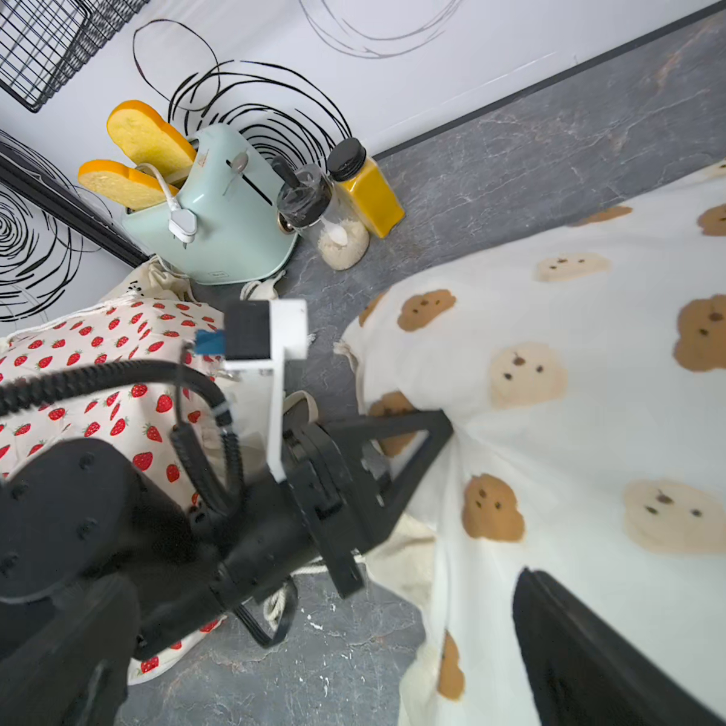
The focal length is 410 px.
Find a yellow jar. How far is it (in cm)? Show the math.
Pixel: (354, 170)
Edge pixels: (334, 148), (395, 225)
Apparent span = √((395 - 334)² + (225 - 148)²) = 98 px
Real span ≈ 10.8 cm
Distance from the camera = focal length × real span / apparent span = 410 × 10.8 / 98 = 45.2 cm
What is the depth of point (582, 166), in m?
0.39
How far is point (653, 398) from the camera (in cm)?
18.9
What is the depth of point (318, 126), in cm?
59.8
